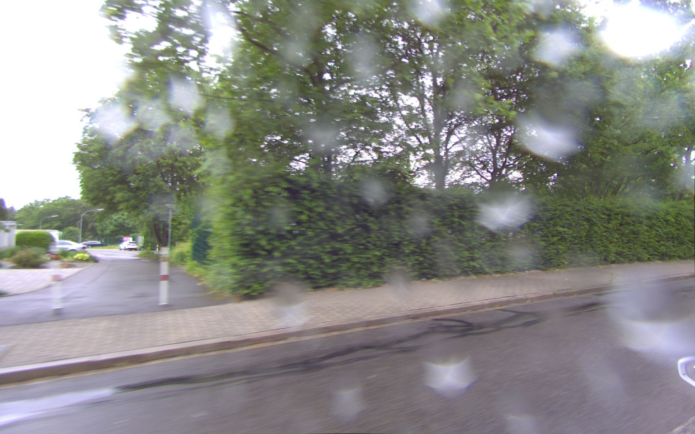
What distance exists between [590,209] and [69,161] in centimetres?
3413

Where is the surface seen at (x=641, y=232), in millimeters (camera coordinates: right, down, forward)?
(11706, 502, 14329)

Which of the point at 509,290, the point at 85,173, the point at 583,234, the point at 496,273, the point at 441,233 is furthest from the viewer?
the point at 85,173

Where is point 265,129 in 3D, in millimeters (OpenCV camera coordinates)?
(-1734, -1764, 7276)

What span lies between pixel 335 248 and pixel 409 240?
2.07 meters

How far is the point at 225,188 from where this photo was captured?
681cm

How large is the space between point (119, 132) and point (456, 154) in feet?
70.8

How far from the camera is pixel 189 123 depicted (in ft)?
30.5

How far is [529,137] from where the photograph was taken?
12.4 meters

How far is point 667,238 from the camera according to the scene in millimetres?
15677

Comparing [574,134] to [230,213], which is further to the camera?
[574,134]

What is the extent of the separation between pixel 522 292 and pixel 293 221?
500 cm

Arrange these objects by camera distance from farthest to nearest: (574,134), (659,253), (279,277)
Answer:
(659,253), (574,134), (279,277)

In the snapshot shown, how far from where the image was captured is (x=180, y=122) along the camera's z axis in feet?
30.1

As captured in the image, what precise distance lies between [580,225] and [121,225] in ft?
287

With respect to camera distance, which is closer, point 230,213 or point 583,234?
point 230,213

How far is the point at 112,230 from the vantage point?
7774 centimetres

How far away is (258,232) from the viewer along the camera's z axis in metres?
6.91

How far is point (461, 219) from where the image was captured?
9.23m

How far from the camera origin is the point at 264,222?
22.6 ft

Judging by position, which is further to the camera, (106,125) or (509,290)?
(106,125)

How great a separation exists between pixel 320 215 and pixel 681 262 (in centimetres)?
1476

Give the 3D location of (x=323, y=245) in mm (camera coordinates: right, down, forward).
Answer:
(-568, 522, 7571)
